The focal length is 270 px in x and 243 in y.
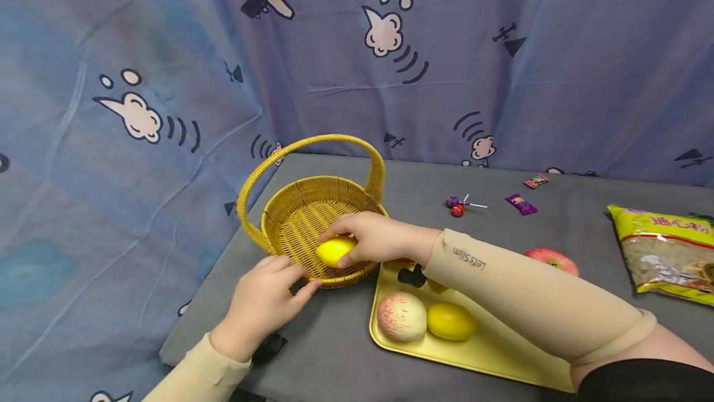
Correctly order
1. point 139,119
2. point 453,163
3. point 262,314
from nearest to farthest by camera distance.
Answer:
point 262,314
point 139,119
point 453,163

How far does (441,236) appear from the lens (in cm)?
33.5

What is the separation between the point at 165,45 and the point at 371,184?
0.405 m

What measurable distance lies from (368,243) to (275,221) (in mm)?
278

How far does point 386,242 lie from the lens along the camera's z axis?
1.176 feet

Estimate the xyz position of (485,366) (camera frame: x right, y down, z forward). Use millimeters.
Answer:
(203, 265, 387)

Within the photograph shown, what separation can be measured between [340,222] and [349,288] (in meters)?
0.164

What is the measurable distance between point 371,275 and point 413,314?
0.125 meters

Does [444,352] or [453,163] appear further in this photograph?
[453,163]

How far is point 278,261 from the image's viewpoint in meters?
0.392

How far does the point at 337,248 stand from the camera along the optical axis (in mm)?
439

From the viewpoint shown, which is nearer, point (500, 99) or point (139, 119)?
point (139, 119)

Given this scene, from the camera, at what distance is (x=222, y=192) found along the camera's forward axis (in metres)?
0.569

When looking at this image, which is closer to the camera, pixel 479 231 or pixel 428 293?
pixel 428 293

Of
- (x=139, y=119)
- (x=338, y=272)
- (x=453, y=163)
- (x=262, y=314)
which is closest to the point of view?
(x=262, y=314)

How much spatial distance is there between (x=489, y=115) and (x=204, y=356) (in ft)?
2.272

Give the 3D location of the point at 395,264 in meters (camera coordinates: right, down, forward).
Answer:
(0.095, 0.132, 0.510)

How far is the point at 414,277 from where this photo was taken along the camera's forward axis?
1.303 ft

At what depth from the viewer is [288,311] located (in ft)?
1.203

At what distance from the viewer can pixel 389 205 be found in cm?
63.1

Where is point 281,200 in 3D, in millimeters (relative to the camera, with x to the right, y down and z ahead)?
(-140, -2, 577)

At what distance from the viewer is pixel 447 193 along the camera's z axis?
2.090 ft

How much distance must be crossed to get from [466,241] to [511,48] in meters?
0.393
